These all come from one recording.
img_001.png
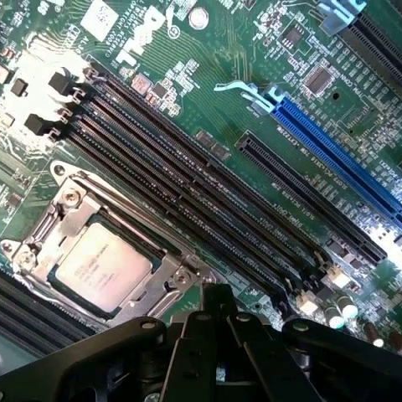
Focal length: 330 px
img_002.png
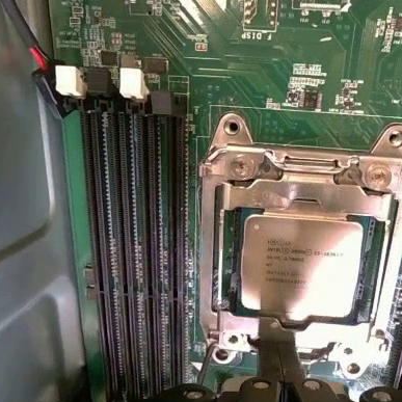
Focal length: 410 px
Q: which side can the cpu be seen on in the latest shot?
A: Right.
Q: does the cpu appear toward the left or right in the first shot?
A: Left.
